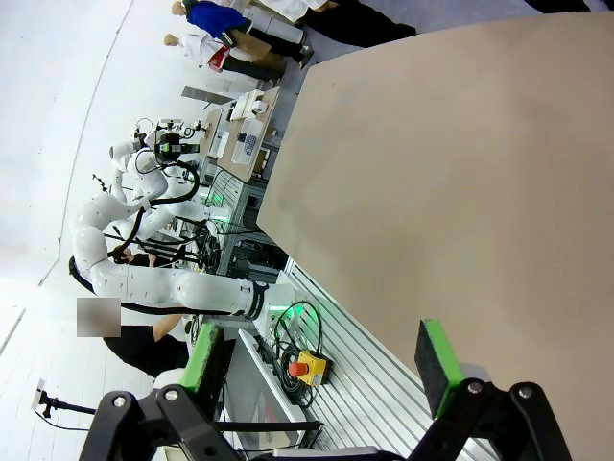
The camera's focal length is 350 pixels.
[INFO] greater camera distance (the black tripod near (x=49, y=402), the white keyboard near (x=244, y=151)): white keyboard
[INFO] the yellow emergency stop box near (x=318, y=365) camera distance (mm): 873
